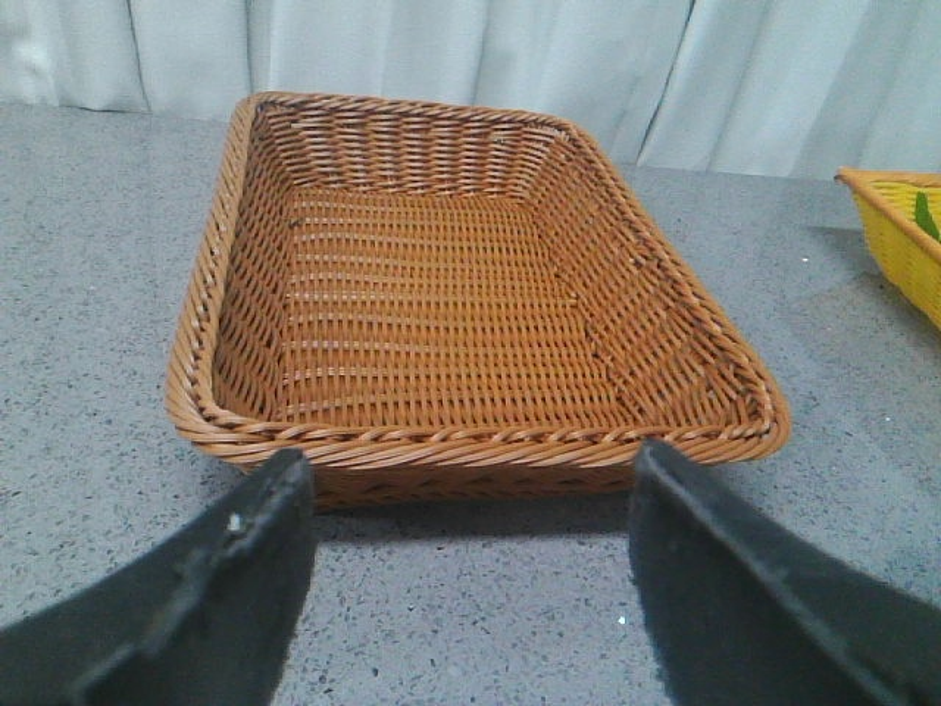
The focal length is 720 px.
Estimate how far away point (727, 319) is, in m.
0.346
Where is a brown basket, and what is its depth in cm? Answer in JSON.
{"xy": [485, 443], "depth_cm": 25.6}
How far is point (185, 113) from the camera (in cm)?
58.8
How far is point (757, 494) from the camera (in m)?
0.349
